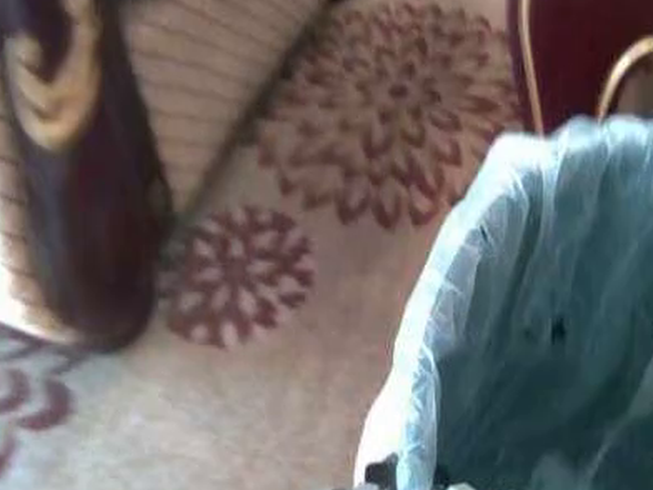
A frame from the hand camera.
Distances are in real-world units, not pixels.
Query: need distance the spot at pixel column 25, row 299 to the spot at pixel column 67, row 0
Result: 236 mm.
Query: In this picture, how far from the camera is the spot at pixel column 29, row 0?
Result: 494 mm.
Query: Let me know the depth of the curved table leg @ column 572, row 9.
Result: 420 mm.
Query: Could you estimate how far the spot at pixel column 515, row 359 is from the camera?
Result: 224 mm.
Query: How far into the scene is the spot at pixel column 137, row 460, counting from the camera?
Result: 584 mm.
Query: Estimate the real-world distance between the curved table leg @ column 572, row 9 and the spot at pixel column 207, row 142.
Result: 510 mm.
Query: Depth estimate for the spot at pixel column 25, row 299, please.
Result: 598 mm.
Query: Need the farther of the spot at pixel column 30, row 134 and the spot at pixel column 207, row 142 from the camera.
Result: The spot at pixel column 207, row 142.
